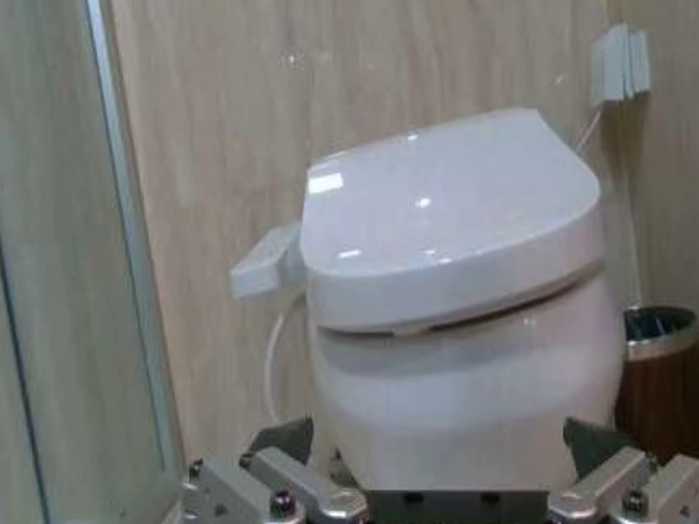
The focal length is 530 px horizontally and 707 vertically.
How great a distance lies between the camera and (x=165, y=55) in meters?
1.181

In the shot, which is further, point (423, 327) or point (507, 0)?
point (507, 0)

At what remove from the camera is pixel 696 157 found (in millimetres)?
868

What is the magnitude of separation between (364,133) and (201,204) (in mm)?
372

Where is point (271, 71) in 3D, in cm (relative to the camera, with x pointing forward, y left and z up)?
(117.0, 16.6, 31.1)

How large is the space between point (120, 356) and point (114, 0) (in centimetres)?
57.1

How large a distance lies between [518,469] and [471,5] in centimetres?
89.8

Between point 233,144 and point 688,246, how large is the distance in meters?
0.940

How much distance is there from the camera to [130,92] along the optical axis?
1.187 metres

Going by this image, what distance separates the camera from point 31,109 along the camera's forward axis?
1.189 m

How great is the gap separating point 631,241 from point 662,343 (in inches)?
13.06

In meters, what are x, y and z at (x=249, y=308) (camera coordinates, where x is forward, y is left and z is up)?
(1.164, 0.209, -0.073)

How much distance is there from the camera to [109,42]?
116.6 cm

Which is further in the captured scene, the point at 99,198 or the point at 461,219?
the point at 99,198

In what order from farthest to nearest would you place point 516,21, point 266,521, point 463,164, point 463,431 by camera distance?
point 516,21, point 463,164, point 463,431, point 266,521

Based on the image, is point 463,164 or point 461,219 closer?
point 461,219

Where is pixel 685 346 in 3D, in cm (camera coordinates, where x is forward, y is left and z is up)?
(85.0, -58.6, -11.1)

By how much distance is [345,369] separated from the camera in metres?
0.545

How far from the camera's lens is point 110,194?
46.51 inches

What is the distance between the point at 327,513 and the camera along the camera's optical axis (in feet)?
0.430

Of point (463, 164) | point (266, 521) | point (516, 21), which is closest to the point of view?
point (266, 521)

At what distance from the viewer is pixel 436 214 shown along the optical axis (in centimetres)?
54.8

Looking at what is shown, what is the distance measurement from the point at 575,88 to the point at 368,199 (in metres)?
0.702
